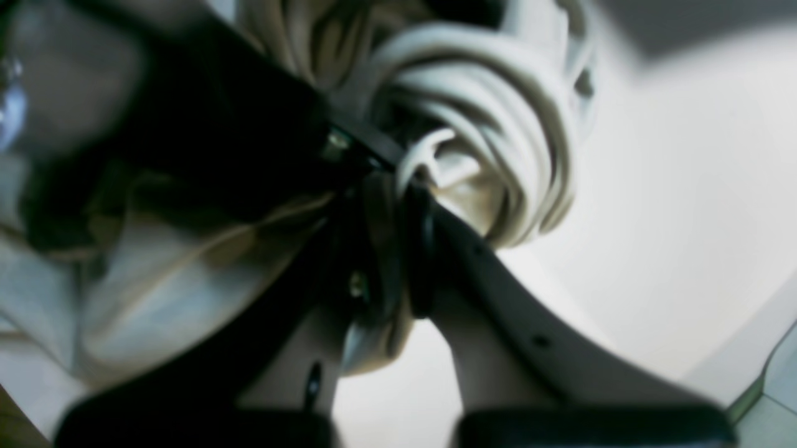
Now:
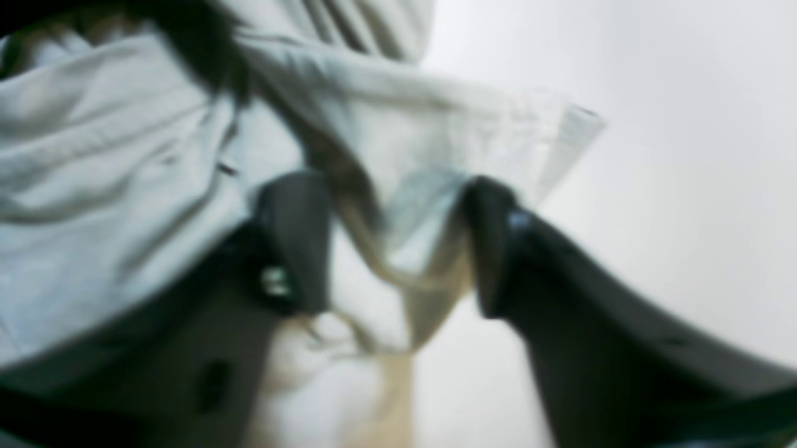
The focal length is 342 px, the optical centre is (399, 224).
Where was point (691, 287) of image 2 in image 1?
[599, 228]
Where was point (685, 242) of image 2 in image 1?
[600, 184]
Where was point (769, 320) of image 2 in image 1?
[658, 272]
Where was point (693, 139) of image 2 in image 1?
[621, 89]
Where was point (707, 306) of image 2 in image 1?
[610, 249]
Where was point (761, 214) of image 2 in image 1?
[665, 175]
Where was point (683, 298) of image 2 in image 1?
[592, 238]
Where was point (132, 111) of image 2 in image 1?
out of view
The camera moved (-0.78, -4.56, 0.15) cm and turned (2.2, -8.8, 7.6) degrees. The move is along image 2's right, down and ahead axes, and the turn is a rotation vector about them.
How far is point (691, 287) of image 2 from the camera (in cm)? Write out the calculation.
Same point in image 1: (599, 228)
Lens distortion: small
With the camera's turn undone = (599, 228) rotated by (-2.2, 8.8, -7.6) degrees = (676, 209)
Shift in y = 209 - 287 = -78 px
Pixels from centre = 209 - 224 = -15 px
Depth = (focal length * move down - pixels from centre * move ahead) / shift = (342 * (-4.56) - (-15) * 0.15) / (-78) = (-1559.52 - (-2.25)) / (-78) = -1557.27 / (-78) = 20.0 cm
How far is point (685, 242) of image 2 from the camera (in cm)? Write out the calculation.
Same point in image 1: (600, 184)
Lens distortion: small
With the camera's turn undone = (600, 184) rotated by (-2.2, 8.8, -7.6) degrees = (669, 161)
Shift in y = 161 - 242 = -81 px
Pixels from centre = 161 - 224 = -63 px
Depth = (focal length * move down - pixels from centre * move ahead) / shift = (342 * (-4.56) - (-63) * 0.15) / (-81) = (-1559.52 - (-9.45)) / (-81) = -1550.07 / (-81) = 19.1 cm
